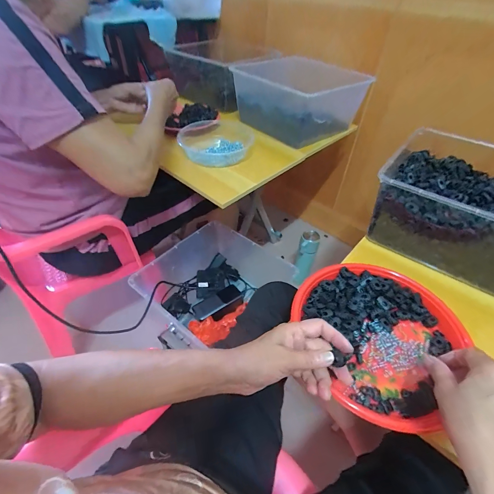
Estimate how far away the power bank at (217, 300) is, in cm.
73.0
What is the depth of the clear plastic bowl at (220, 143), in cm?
73.4
